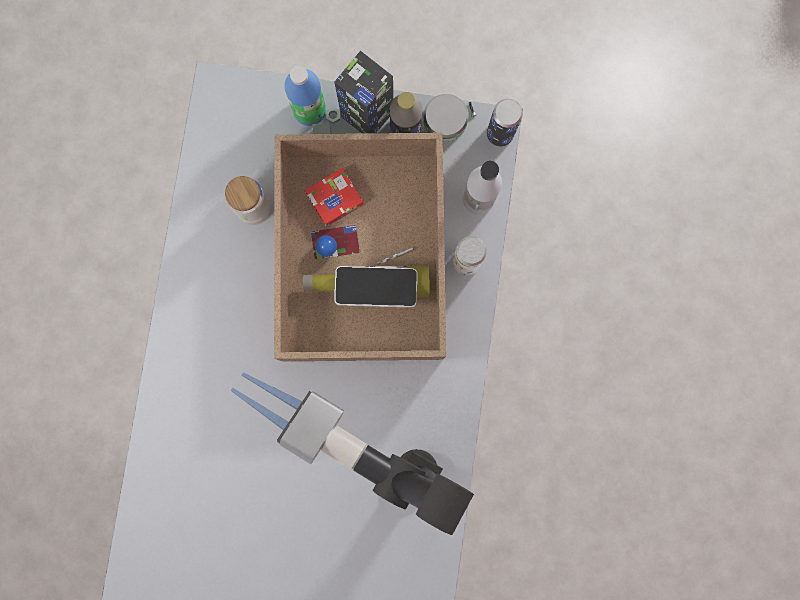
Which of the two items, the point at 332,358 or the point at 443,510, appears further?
the point at 332,358

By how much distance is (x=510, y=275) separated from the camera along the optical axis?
2691 mm

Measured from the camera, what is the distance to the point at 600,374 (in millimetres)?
2661

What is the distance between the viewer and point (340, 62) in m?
2.758

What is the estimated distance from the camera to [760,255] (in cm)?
269.8

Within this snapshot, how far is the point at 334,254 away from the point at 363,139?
230 millimetres

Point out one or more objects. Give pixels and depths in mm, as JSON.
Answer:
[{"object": "can", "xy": [446, 116], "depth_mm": 1783}, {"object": "box", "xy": [364, 94], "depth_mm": 1614}]

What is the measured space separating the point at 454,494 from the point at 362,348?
0.520 m

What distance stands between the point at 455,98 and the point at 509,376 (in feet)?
3.529

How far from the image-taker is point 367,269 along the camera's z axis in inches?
67.56

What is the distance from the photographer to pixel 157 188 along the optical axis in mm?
2717

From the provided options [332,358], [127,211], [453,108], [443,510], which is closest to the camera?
[443,510]

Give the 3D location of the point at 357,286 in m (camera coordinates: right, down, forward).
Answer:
(-0.077, -0.024, 1.710)

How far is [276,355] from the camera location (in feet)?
5.413

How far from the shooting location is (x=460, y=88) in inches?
108.26

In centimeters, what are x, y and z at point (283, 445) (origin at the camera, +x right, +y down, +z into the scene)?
(-17.9, 22.4, 145.5)

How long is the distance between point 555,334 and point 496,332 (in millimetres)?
167

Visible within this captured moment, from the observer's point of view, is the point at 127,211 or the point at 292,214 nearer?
the point at 292,214
